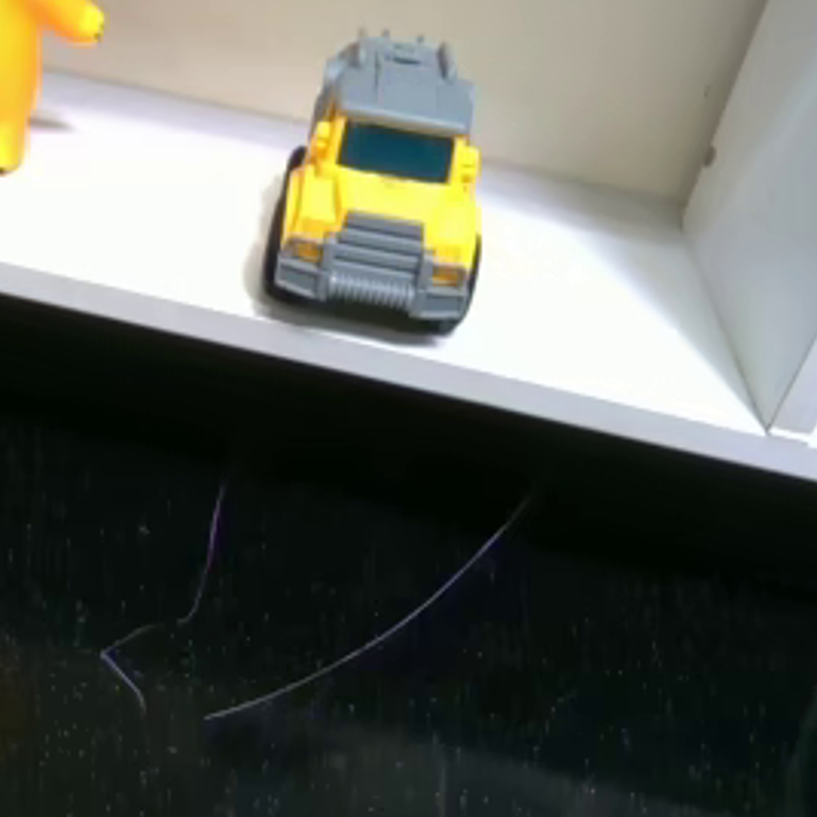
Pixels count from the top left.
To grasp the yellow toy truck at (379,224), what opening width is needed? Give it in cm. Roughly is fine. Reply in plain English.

The true width of the yellow toy truck at (379,224) is 5 centimetres.

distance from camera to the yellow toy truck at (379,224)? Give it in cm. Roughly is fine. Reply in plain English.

The range from the camera to the yellow toy truck at (379,224) is 27 centimetres.

